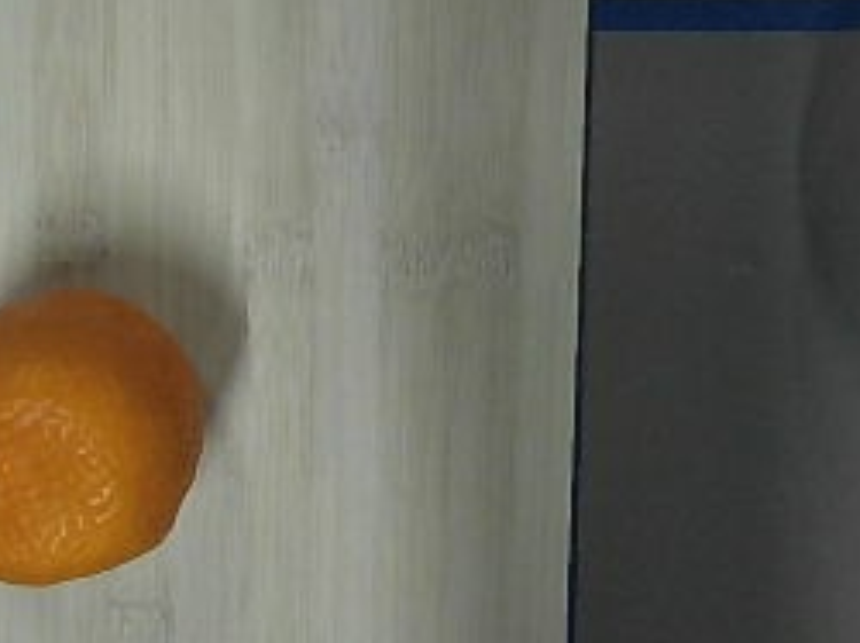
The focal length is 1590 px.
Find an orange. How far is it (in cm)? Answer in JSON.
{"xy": [60, 441], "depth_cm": 38.3}
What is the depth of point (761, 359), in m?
0.457
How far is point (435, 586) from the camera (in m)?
0.461
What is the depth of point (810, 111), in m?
0.444
